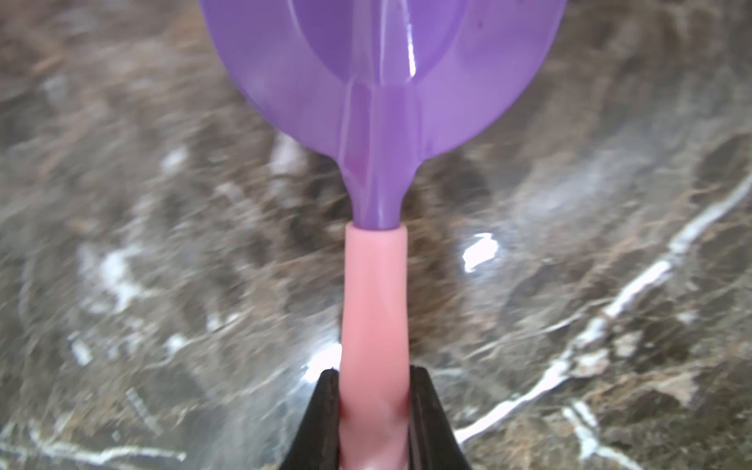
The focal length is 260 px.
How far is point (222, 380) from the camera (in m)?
0.118
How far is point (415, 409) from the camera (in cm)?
7.3
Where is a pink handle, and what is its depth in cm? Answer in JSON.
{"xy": [374, 367], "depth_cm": 7.0}
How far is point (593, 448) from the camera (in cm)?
11.2
